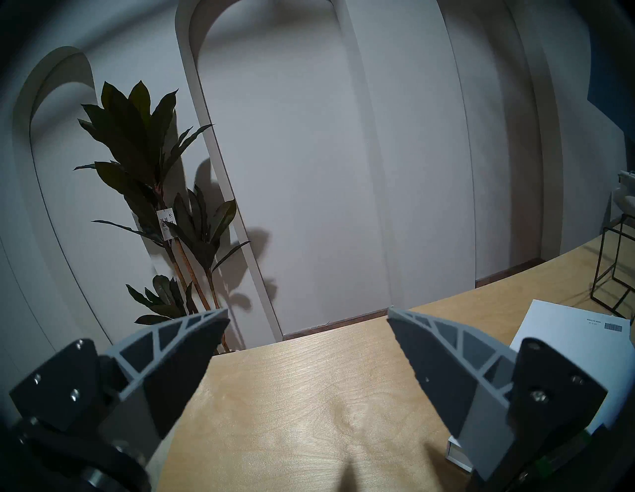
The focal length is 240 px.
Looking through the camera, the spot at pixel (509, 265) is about 163.5 centimetres away.
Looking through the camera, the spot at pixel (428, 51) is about 100.8 centimetres away.
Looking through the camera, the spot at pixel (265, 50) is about 112.4 centimetres away.
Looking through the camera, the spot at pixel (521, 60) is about 118.4 centimetres away.
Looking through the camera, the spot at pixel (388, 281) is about 157.7 centimetres away.
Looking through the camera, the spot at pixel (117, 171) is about 81.3 centimetres away.
